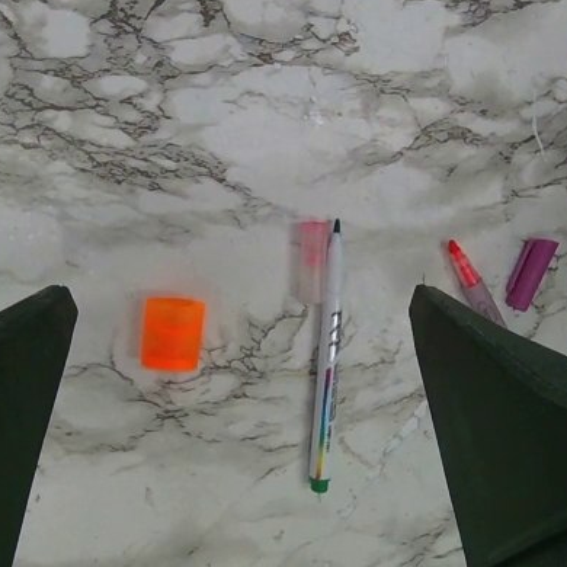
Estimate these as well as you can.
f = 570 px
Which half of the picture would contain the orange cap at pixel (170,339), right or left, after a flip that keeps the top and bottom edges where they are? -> right
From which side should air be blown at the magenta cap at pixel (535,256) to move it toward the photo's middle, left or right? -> right
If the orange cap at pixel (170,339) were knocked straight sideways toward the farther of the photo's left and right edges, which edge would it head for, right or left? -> right
